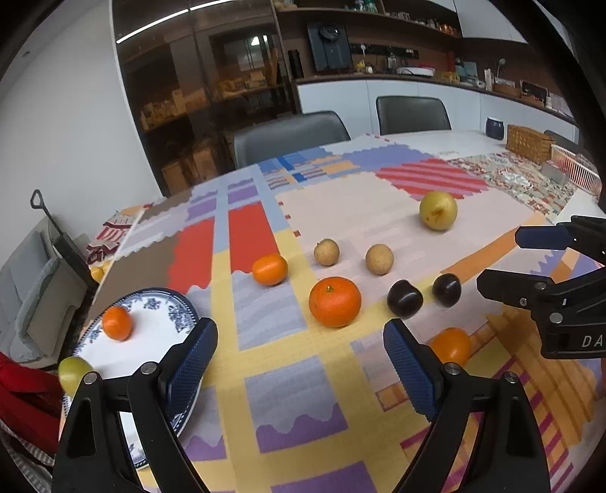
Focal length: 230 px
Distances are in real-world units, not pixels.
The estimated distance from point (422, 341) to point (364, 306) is 5.9 centimetres.
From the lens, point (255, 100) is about 106.5 centimetres away.
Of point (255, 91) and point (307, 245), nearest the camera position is point (307, 245).
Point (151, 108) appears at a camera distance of 89.0 centimetres.
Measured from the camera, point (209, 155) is 114.2 centimetres away.
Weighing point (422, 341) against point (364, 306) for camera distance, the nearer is point (422, 341).
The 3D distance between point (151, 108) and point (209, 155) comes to 47.8 centimetres.
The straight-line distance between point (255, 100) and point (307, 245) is 120.2 centimetres.
